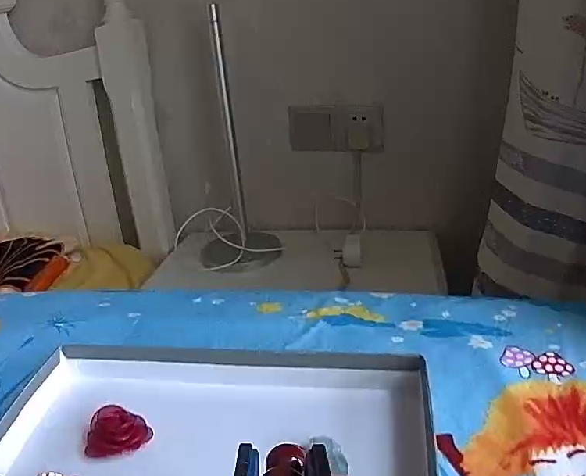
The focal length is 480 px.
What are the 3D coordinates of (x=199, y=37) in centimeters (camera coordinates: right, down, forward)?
(-17.3, -39.6, 87.0)

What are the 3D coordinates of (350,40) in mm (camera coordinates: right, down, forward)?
(105, -368, 832)

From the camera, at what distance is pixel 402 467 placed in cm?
26.3

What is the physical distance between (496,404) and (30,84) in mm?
1028

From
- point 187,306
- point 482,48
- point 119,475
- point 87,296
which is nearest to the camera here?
point 119,475

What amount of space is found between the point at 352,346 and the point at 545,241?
1.134 feet

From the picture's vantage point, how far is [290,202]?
3.194 ft

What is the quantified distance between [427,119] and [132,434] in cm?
76.6

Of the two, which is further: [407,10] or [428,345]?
[407,10]

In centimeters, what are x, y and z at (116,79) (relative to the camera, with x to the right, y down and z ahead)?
(-33.0, -31.9, 85.3)

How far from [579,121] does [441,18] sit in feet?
1.245

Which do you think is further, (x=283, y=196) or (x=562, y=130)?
(x=283, y=196)

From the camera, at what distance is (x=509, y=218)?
613 mm

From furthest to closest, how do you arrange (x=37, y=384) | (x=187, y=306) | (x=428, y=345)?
(x=187, y=306)
(x=428, y=345)
(x=37, y=384)

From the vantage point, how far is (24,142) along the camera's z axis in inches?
37.87

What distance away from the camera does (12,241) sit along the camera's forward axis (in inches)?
38.13

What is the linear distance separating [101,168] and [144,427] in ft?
2.588

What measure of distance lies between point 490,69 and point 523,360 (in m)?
0.637

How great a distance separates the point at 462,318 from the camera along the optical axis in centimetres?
40.9

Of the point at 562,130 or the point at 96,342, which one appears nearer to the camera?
the point at 96,342

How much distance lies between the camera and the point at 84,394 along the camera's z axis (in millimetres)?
348

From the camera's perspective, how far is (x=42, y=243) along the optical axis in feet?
3.049

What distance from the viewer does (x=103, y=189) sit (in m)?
0.987
